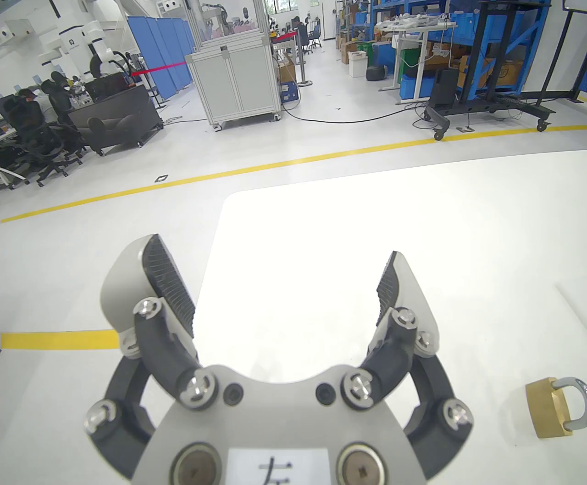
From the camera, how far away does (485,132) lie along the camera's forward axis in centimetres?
176.9

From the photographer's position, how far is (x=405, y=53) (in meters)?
2.631

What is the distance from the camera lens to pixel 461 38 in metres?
1.937

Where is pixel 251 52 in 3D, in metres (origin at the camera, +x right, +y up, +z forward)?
(-0.358, 2.053, 2.267)

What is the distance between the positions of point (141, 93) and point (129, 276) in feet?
13.419

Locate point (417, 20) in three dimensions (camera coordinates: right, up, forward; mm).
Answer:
(1384, 2331, 2076)

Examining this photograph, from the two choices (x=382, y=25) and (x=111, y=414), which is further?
(x=382, y=25)

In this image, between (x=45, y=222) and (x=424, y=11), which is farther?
(x=424, y=11)

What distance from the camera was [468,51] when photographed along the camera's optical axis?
2.014 m

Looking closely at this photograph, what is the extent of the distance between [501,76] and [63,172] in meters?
5.359

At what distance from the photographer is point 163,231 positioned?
154.8 cm

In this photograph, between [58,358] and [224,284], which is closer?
[224,284]

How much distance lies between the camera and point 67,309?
1.210 m

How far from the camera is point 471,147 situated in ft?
5.383

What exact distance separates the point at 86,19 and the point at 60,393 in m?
5.354

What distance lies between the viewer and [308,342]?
244 millimetres

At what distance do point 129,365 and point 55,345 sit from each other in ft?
5.162

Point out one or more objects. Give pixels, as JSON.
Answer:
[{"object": "padlock", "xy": [551, 407]}]
